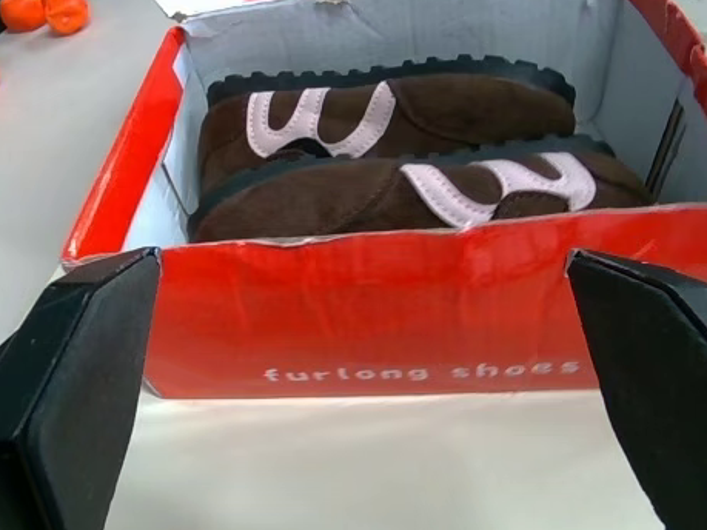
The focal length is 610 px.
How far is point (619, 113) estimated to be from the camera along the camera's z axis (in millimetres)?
253

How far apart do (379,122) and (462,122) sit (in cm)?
3.1

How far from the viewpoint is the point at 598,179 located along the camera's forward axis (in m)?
0.194

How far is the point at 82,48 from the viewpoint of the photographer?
44.6 centimetres

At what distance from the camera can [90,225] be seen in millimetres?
179

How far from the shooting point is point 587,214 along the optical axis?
14.0 centimetres

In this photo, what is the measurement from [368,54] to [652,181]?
0.125 metres

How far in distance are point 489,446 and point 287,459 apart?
6.4cm

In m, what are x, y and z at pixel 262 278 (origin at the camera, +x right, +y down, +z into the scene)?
(-0.024, 0.003, 0.161)

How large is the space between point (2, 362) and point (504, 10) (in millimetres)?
241

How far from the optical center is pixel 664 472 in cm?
8.0

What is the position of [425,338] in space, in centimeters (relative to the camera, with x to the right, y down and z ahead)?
(2.1, 2.1, 17.8)

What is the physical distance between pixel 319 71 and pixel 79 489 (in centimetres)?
23.1

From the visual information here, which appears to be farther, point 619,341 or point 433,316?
point 433,316

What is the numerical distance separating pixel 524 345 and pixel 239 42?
0.177 meters

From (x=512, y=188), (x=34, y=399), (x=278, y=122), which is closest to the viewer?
(x=34, y=399)

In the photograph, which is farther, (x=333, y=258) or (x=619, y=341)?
(x=333, y=258)

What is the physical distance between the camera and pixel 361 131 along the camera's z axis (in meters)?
0.233

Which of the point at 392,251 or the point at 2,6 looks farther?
the point at 2,6

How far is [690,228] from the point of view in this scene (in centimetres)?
14.4

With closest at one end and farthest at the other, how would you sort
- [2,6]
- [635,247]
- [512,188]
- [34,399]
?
[34,399] < [635,247] < [512,188] < [2,6]

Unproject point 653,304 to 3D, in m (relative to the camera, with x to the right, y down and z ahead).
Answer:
(0.039, 0.005, 0.082)

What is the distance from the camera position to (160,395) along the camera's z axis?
8.52 inches
